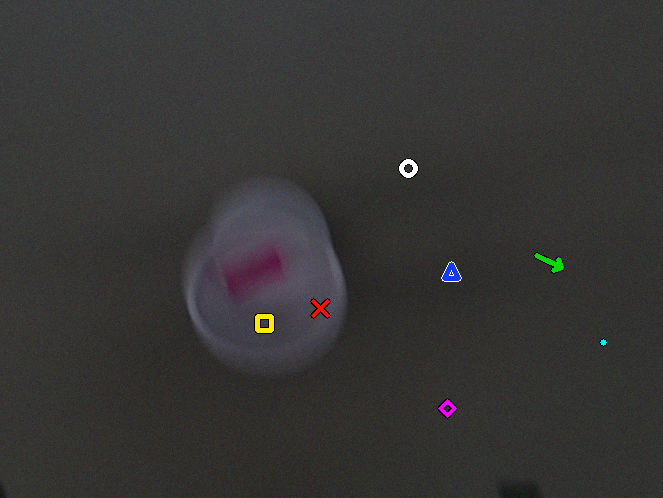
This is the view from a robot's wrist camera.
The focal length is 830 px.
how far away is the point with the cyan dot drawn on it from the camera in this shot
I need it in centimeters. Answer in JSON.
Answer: {"estimate_cm": 59.6}
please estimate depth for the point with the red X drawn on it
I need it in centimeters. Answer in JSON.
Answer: {"estimate_cm": 51.3}
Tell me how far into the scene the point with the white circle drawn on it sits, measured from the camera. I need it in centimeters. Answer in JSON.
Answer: {"estimate_cm": 55.4}
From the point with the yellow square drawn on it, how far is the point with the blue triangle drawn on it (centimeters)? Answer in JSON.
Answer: {"estimate_cm": 13.4}
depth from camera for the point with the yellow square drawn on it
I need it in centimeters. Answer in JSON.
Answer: {"estimate_cm": 53.8}
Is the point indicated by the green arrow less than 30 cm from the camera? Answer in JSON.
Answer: {"estimate": false}
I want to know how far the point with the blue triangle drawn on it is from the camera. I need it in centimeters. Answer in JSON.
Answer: {"estimate_cm": 57.6}
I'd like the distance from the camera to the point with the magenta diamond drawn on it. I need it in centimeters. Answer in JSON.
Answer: {"estimate_cm": 60.6}
